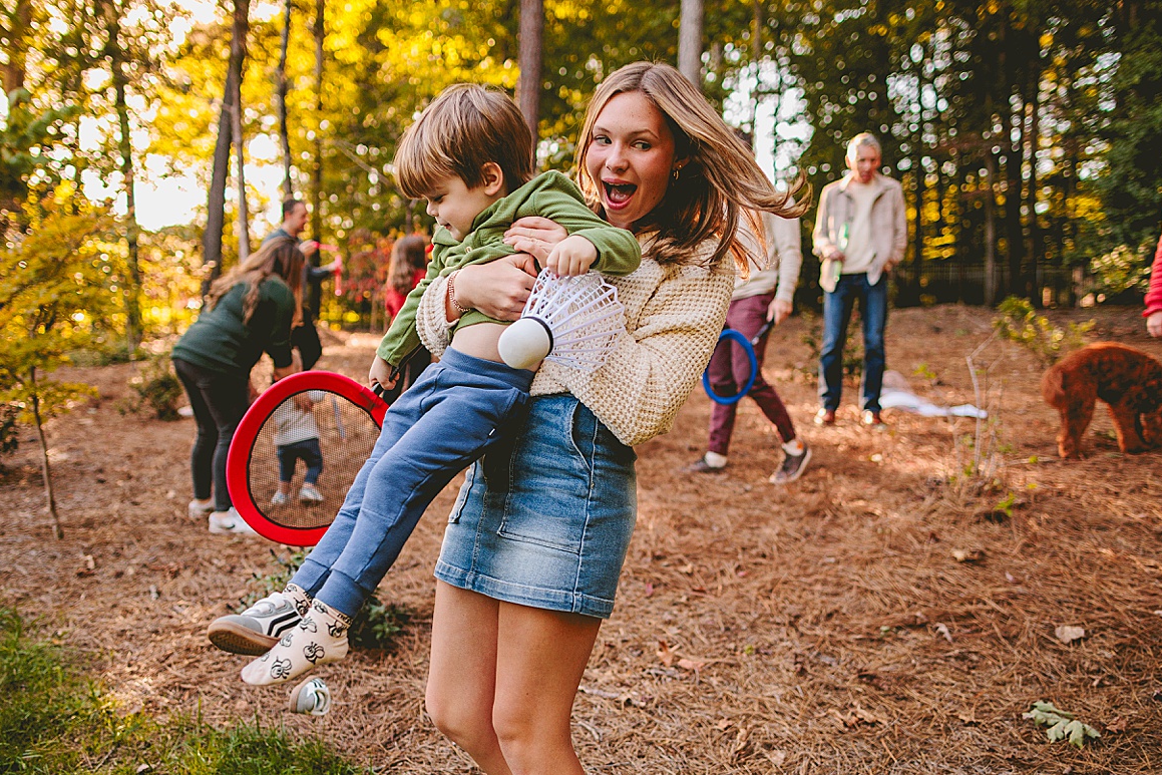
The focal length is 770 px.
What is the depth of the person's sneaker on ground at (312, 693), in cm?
170.6
